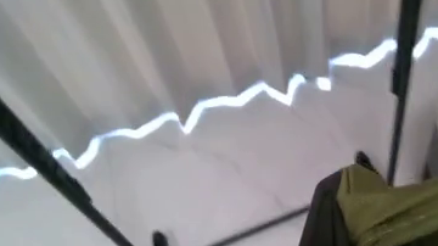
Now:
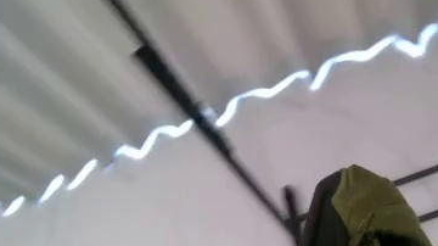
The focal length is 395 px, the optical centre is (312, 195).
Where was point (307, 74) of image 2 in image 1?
[178, 117]
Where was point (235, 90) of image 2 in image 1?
[98, 130]
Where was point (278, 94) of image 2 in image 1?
[147, 135]
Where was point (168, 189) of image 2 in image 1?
[12, 241]
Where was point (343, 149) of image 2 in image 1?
[217, 193]
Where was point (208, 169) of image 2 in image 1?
[64, 217]
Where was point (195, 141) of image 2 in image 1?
[45, 187]
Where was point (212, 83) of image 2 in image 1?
[69, 122]
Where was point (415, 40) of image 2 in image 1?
[284, 90]
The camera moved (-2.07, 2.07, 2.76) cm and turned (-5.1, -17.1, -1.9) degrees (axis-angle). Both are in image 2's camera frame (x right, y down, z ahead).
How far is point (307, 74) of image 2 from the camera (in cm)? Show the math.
Match in image 1: (178, 117)
Lens distortion: small
Without the rotation = (178, 117) rotated by (5.1, 17.1, 1.9) degrees = (302, 82)
Shift in y = 82 - 74 = 8 px, too small to triangulate
Estimated depth ≈ 151.6 cm
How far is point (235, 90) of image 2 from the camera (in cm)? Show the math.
Match in image 1: (98, 130)
Lens distortion: small
Without the rotation = (98, 130) rotated by (5.1, 17.1, 1.9) degrees = (233, 97)
Shift in y = 97 - 90 = 7 px, too small to triangulate
Estimated depth ≈ 158.5 cm
